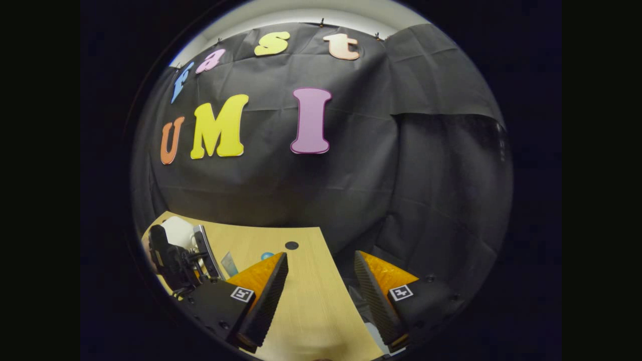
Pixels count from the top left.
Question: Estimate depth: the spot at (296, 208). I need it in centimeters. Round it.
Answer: 78 cm

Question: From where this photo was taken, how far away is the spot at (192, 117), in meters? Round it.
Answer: 0.55 m

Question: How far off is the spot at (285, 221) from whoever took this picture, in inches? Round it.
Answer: 31 in

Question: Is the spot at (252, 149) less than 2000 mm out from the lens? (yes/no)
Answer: Yes

